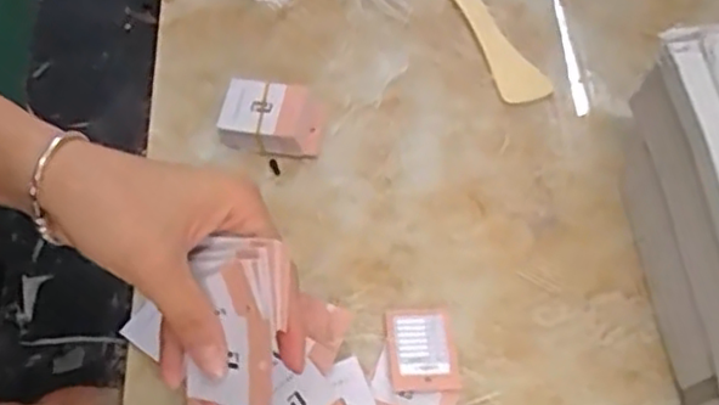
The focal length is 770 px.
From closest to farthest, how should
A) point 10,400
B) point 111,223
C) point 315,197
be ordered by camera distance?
point 111,223
point 10,400
point 315,197

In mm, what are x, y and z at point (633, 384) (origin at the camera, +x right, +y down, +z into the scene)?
(156, 104, 434)

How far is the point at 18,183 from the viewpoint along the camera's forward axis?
1.090ft

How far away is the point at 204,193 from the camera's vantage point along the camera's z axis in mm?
334

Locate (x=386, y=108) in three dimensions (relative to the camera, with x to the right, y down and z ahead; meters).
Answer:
(0.018, -0.063, 0.519)

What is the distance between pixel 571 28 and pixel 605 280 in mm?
200

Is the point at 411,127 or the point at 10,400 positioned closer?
the point at 10,400

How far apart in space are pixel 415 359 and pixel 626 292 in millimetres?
135

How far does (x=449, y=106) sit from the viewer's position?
1.701ft

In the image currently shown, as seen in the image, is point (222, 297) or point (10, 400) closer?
point (222, 297)

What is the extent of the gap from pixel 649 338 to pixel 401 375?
0.485 ft

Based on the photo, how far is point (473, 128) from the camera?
512 mm

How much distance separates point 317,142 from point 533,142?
0.466ft

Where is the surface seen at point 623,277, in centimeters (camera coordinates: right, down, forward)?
(15.8, 4.5, 46.0)

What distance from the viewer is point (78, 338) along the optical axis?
44.1cm

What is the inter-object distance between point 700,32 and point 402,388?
0.830 feet

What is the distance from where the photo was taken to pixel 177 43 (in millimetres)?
538

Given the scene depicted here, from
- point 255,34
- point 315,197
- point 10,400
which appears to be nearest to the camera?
point 10,400

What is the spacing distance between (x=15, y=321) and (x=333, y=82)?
0.828 feet

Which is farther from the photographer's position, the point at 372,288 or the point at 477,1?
the point at 477,1

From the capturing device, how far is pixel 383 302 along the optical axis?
449 mm

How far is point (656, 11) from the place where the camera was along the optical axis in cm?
57.6

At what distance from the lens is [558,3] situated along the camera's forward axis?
1.873 ft
